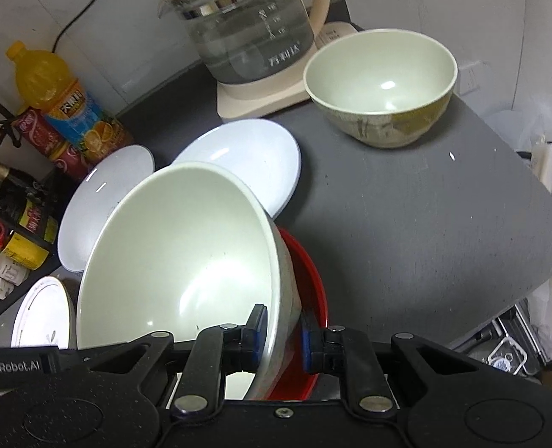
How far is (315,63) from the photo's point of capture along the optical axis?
11.69 inches

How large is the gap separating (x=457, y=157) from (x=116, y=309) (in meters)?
0.31

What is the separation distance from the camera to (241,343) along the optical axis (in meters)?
0.10

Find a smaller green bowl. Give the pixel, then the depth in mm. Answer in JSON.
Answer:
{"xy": [381, 85], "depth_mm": 315}

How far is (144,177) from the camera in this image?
1.297 ft

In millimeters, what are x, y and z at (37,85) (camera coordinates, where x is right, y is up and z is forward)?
(-338, 200, 314)

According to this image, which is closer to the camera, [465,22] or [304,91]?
[304,91]

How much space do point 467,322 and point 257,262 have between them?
0.16 meters

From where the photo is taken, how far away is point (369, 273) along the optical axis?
0.24m

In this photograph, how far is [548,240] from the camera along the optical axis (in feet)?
0.63

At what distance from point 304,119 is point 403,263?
0.21 meters

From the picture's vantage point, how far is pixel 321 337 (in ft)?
0.31

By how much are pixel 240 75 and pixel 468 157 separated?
0.881 ft

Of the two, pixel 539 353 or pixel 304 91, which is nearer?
pixel 304 91

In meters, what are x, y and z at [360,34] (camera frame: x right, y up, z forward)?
(0.092, 0.212, 0.294)

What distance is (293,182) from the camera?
0.918 ft

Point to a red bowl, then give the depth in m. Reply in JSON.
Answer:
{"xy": [311, 280], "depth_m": 0.169}

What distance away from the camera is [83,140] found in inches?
16.02

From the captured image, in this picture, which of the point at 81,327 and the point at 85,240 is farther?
the point at 85,240

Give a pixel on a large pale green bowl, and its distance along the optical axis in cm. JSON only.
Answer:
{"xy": [182, 263], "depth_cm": 19.1}
